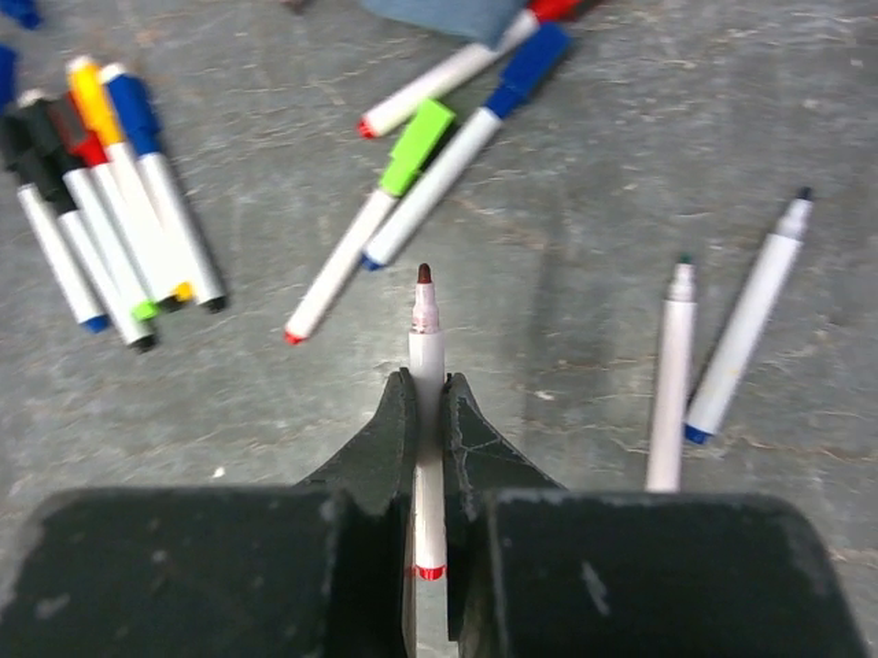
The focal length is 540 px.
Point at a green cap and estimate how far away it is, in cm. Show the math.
Location: (434, 117)
Edge pixels: (386, 191), (441, 104)
Size in pixels = sqrt((441 - 386)**2 + (191 - 104)**2) = 103 px
True size ~ 3.5 cm
Distance = focal length * true size / size in pixels = 540 * 3.5 / 103 = 18.3 cm
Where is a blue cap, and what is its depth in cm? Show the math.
Location: (543, 48)
Edge pixels: (512, 58), (540, 80)
Size in pixels = sqrt((540 - 512)**2 + (80 - 58)**2) = 36 px
True size ~ 1.2 cm
Distance = focal length * true size / size in pixels = 540 * 1.2 / 36 = 18.0 cm
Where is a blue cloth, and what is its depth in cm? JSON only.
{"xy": [480, 26], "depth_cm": 16.6}
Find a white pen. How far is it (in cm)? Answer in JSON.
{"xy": [675, 355], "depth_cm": 17.5}
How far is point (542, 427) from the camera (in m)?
0.197
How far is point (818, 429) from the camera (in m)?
0.172
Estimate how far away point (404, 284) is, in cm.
20.6
